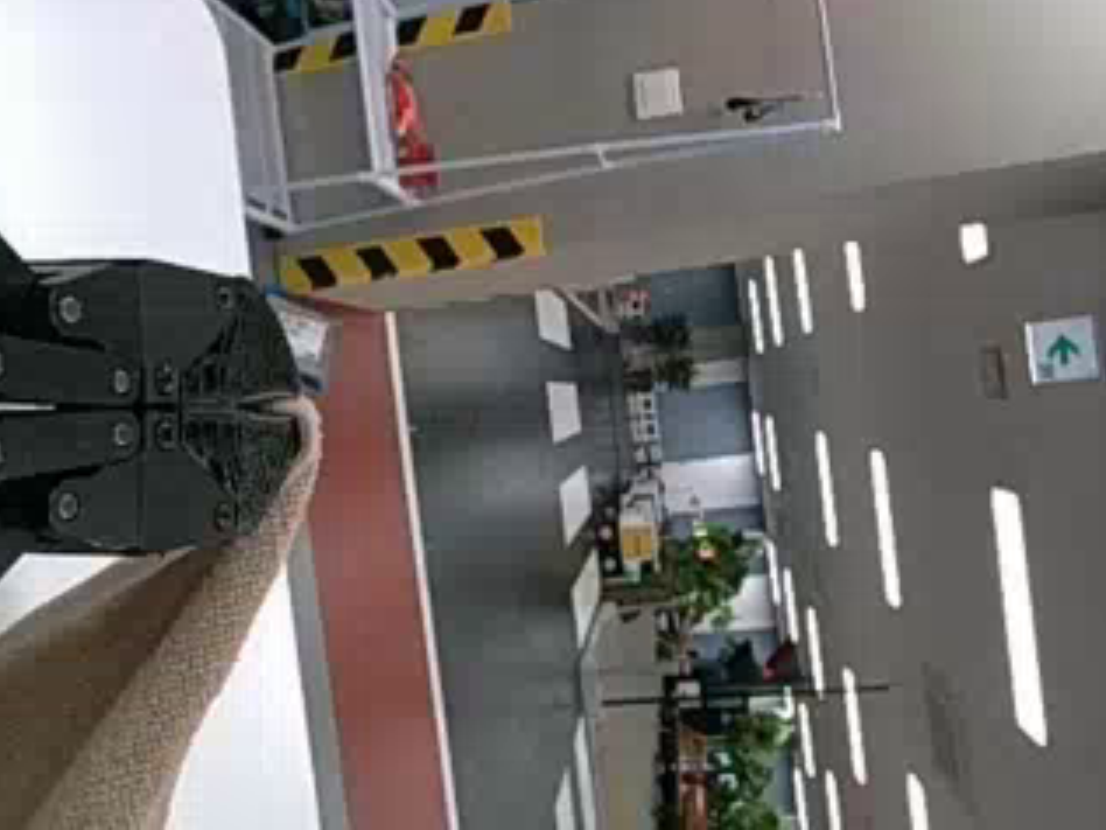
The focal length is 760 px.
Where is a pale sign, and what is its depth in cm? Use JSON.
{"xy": [1065, 351], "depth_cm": 273.4}
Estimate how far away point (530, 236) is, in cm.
211.9
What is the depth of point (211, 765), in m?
0.47
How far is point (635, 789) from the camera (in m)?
8.48
